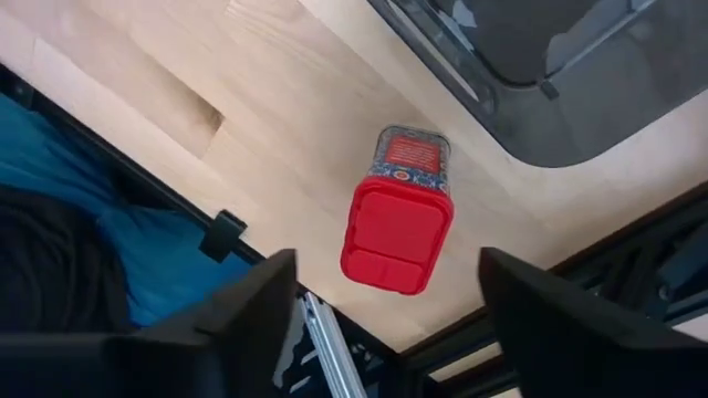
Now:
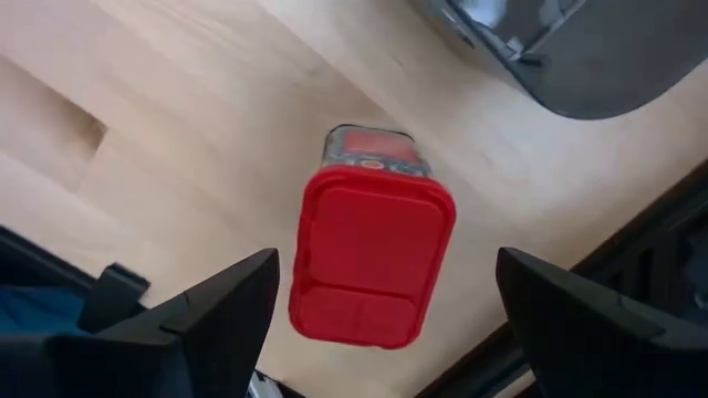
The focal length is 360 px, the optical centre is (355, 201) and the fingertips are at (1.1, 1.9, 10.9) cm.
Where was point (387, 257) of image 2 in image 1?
[405, 238]
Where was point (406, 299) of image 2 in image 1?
[417, 264]
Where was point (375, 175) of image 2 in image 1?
[401, 186]
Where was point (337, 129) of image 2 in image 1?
[388, 130]
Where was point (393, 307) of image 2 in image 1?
[407, 269]
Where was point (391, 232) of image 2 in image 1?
[408, 223]
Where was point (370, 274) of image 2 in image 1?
[393, 247]
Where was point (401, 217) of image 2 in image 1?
[415, 214]
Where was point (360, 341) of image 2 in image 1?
[385, 287]
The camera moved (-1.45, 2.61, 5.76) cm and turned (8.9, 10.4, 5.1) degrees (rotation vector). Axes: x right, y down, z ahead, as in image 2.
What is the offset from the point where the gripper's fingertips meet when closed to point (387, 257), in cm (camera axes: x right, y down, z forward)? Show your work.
Match in image 1: (405, 238)
Lens distortion: small
Without the rotation = (405, 238) rotated by (-8.9, -10.4, -5.1) degrees = (345, 294)
Parallax in x = 345 - 387 = -42 px
Pixels from centre = 345 - 355 = -10 px
Depth = (focal length * move right - pixels from centre * move ahead) / parallax = (360 * (-1.45) - (-10) * 5.76) / (-42) = (-522 - (-57.6)) / (-42) = -464.4 / (-42) = 11.1 cm
Right of the camera = (x - centre x) * depth / focal length = (387 - 355) * 11.1 / 360 = 1.0 cm
Down from the camera = (y - centre y) * depth / focal length = (257 - 201) * 11.1 / 360 = 1.7 cm
Offset = (right, down, depth) - fingertips = (1.0, 1.7, 11.1) - (1.1, 1.9, 10.9) = (-0.1, -0.2, 0.2) cm
Between the fingers? yes
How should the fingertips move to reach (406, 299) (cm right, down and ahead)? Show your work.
Match in image 1: (417, 264)
Lens distortion: small
Without the rotation = (417, 264) rotated by (-8.9, -10.4, -5.1) degrees = (360, 319)
Parallax in x = 360 - 406 = -46 px
Pixels from centre = 360 - 355 = 5 px
Depth = (focal length * move right - pixels from centre * move ahead) / parallax = (360 * (-1.45) - 5 * 5.76) / (-46) = (-522 - 28.8) / (-46) = -550.8 / (-46) = 12.0 cm
Right of the camera = (x - centre x) * depth / focal length = (406 - 355) * 12.0 / 360 = 1.7 cm
Down from the camera = (y - centre y) * depth / focal length = (299 - 201) * 12.0 / 360 = 3.3 cm
Offset = (right, down, depth) - fingertips = (1.7, 3.3, 12.0) - (1.1, 1.9, 10.9) = (0.6, 1.4, 1.1) cm
Between the fingers? maybe
